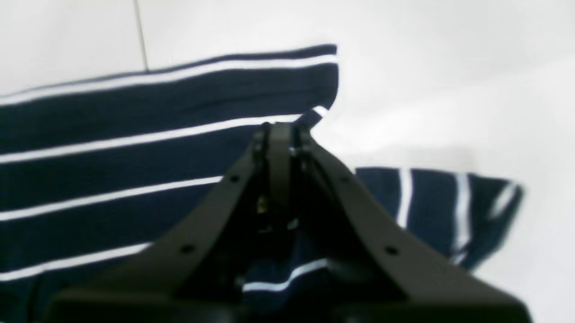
Q1. If I'm looking through this camera, how far away is the spot at pixel (277, 32)?
Options: 12.3 centimeters | 3.7 centimeters | 6.7 centimeters | 2.0 centimeters
A1. 12.3 centimeters

Q2. Can you measure the striped cloth near (135, 162) to the spot at pixel (292, 89)?
Options: 5.2 centimeters | 8.2 centimeters
A2. 8.2 centimeters

Q3. the spot at pixel (95, 266) vs the spot at pixel (282, 159), which is further away
Options: the spot at pixel (282, 159) | the spot at pixel (95, 266)
A3. the spot at pixel (95, 266)

Q4. How distant is the spot at pixel (25, 213) from the spot at pixel (159, 105)?
Options: 23.6 centimeters | 16.4 centimeters | 7.9 centimeters | 11.4 centimeters
A4. 7.9 centimeters

Q5. Estimate how far from the lens the spot at pixel (25, 213) is.
Options: 18.1 centimeters | 11.1 centimeters
A5. 11.1 centimeters

Q6. Find the depth of the striped cloth near (135, 162).
Options: 11.5 centimeters | 6.6 centimeters | 34.4 centimeters | 19.9 centimeters
A6. 11.5 centimeters

Q7. Give an estimate of the distance between the spot at pixel (282, 159) and the spot at pixel (358, 189).
Options: 11.8 centimeters | 3.0 centimeters | 6.0 centimeters
A7. 3.0 centimeters

Q8. Which is nearest the camera out of the spot at pixel (292, 89) and the spot at pixel (358, 189)?
Options: the spot at pixel (292, 89) | the spot at pixel (358, 189)
A8. the spot at pixel (358, 189)

